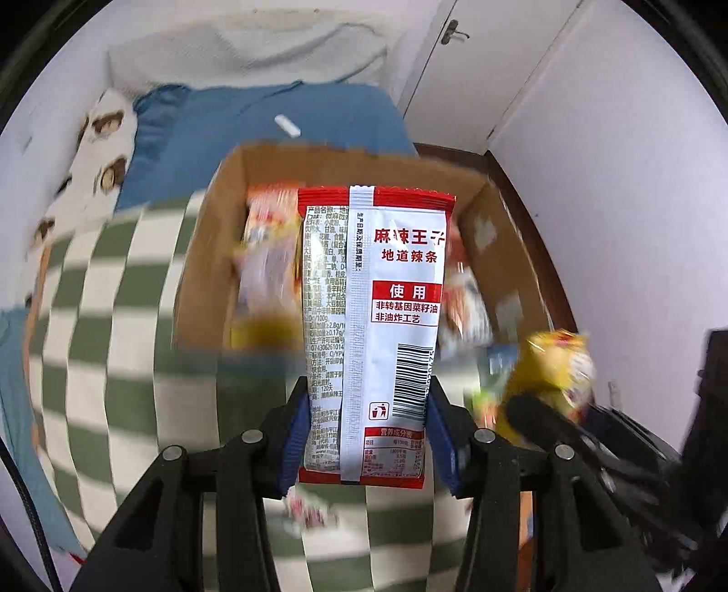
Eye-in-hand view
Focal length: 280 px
Checking: how far is the surface at (303, 542) from the small packet at (310, 508) (centimeters)? Roughly is fine. Format: JSON
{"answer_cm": 5}
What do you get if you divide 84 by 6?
Dividing 84 by 6 gives 14.
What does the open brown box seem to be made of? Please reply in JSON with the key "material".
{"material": "cardboard"}
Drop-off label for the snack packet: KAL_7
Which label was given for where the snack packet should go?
KAL_7
Say the depth of the surface at (188, 170). Use centimeters. Roughly is fine. Format: JSON
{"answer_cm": 73}
Camera distance of the small packet at (310, 508) (centimeters)? Roughly is fine. Format: JSON
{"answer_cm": 22}
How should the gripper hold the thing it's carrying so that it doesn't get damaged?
Squeeze it gently by its sides, since the soft wrapper could burst or its contents could get crushed.
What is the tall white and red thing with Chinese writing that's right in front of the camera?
It's a sealed packet of spicy snack strips.
